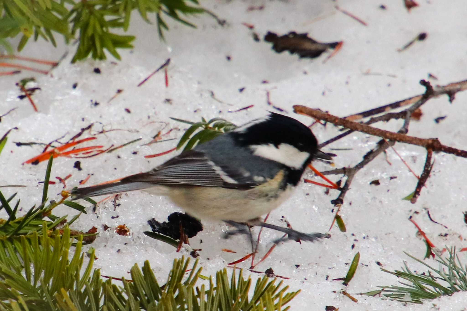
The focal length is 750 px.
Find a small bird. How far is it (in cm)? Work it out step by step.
Position in the image: (232, 174)
Edges: (75, 198), (329, 157)
Size in pixels = sqrt((329 - 75)^2 + (198 - 157)^2) = 257 px
Actual size: about 10.5 cm
Distance = focal length * actual size / size in pixels = 750 * 10.5 / 257 = 30.6 cm
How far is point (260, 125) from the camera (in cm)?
30.7
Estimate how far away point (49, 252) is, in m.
0.212
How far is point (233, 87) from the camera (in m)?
0.384
